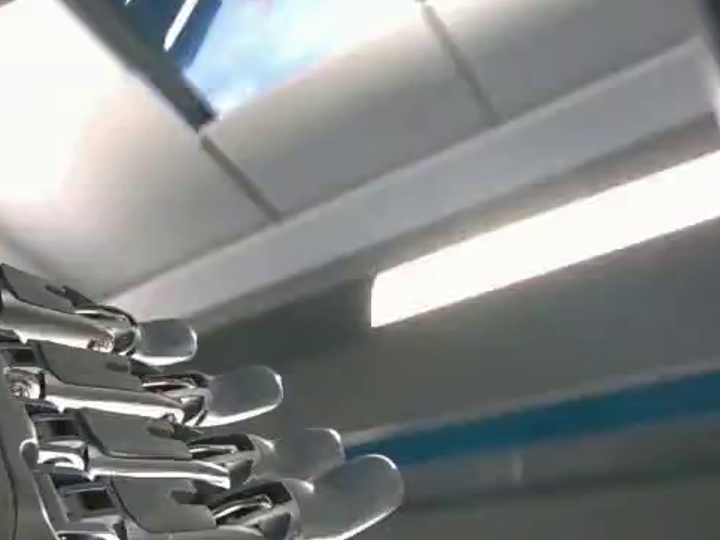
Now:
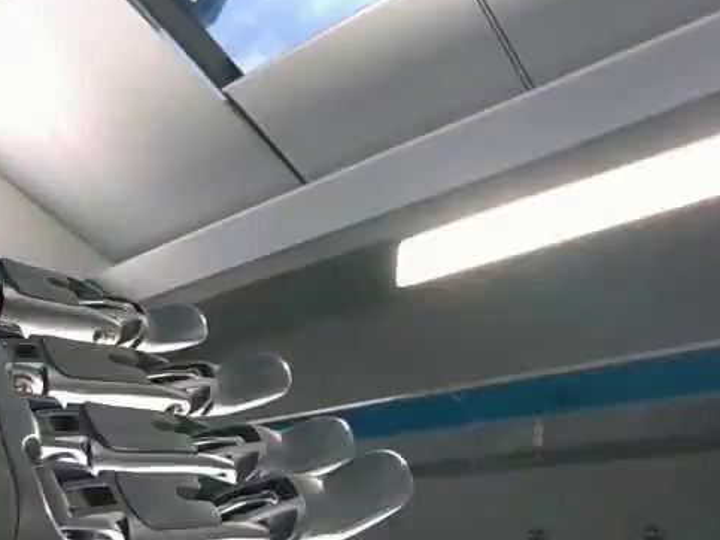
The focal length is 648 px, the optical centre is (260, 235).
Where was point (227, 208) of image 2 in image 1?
[204, 248]
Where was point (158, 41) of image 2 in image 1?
[135, 85]
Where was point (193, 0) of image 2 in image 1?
[168, 46]
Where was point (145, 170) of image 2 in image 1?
[122, 212]
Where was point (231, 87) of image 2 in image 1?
[207, 129]
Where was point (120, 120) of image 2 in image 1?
[96, 162]
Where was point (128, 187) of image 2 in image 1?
[105, 229]
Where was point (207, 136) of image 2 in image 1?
[183, 178]
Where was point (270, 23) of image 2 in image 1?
[244, 67]
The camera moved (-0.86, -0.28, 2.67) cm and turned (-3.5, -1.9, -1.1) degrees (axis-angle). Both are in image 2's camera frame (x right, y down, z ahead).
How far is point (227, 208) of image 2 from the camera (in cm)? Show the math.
Same point in image 1: (204, 248)
Lens distortion: small
With the camera's turn undone = (204, 248) rotated by (3.5, 1.9, 1.1) degrees = (226, 208)
Disparity in x = 226 - 227 = -1 px, too small to triangulate
Depth by eye: about 360.8 cm
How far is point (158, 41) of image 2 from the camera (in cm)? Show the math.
Same point in image 1: (135, 85)
Lens distortion: small
With the camera's turn undone = (135, 85) rotated by (3.5, 1.9, 1.1) degrees = (159, 41)
Disparity in x = 159 - 158 = 1 px, too small to triangulate
Depth by eye: about 299.8 cm
